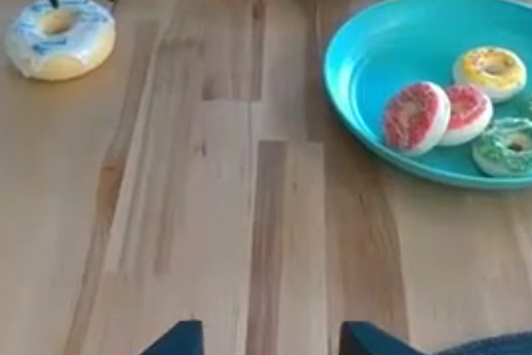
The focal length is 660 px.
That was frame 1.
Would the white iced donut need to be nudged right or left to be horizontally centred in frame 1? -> right
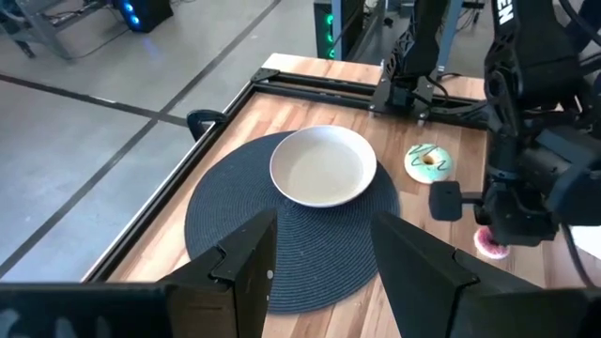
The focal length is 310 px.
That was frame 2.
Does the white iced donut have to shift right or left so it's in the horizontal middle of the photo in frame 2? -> left
